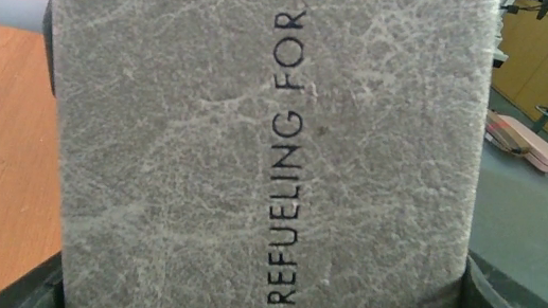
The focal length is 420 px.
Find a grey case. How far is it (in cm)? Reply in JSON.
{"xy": [275, 15], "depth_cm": 5.8}
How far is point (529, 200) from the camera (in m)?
0.70
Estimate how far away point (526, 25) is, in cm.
290.3
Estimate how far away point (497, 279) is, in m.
0.07
